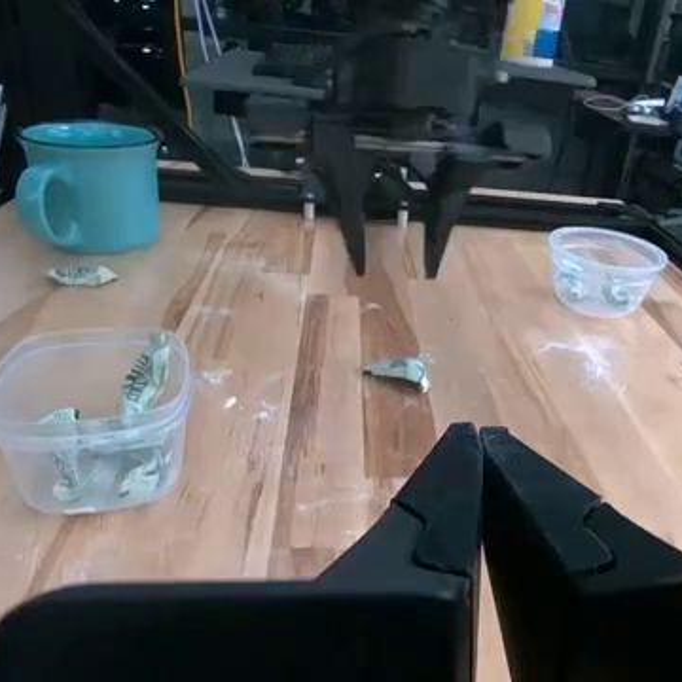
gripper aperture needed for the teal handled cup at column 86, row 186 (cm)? roughly 11.2 cm
